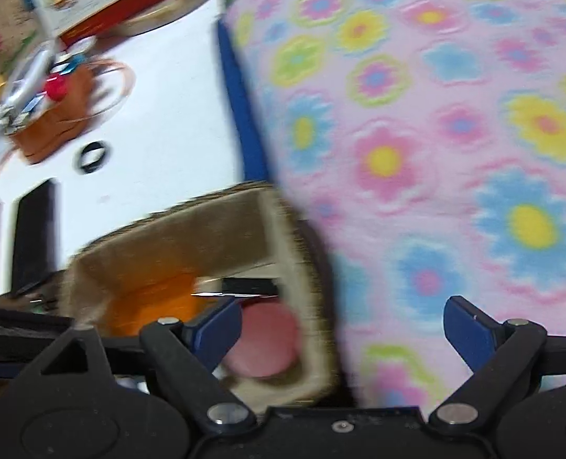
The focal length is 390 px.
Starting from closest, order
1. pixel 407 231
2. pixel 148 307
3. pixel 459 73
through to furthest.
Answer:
pixel 407 231 < pixel 459 73 < pixel 148 307

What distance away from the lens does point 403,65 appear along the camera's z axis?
0.272 metres

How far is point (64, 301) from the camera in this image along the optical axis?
0.325 meters

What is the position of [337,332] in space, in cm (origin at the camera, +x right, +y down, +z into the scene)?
(3.6, 7.1, 25.9)

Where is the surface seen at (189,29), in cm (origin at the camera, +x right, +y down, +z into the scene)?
(-16.7, -32.7, 58.0)

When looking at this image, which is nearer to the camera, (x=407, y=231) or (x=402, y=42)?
(x=407, y=231)

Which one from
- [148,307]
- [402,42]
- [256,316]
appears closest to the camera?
[402,42]

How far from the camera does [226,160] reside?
15.75 inches

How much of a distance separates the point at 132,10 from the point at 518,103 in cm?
65.5

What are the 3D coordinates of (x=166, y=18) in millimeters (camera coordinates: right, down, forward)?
(-222, -368, 604)

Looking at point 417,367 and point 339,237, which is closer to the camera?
point 417,367

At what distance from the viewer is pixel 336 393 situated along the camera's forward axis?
0.245 metres

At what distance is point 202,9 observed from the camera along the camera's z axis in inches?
24.06

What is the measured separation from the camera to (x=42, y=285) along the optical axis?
368mm

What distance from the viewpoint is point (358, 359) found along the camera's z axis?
0.237 m

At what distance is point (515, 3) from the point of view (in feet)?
0.962

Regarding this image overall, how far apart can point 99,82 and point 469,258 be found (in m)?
0.606

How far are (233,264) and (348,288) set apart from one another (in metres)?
0.164

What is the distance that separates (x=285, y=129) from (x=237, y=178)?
83mm

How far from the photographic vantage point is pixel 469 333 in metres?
0.104

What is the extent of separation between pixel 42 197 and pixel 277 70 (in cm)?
33.6

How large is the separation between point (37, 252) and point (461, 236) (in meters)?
0.426

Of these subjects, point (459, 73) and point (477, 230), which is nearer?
point (477, 230)
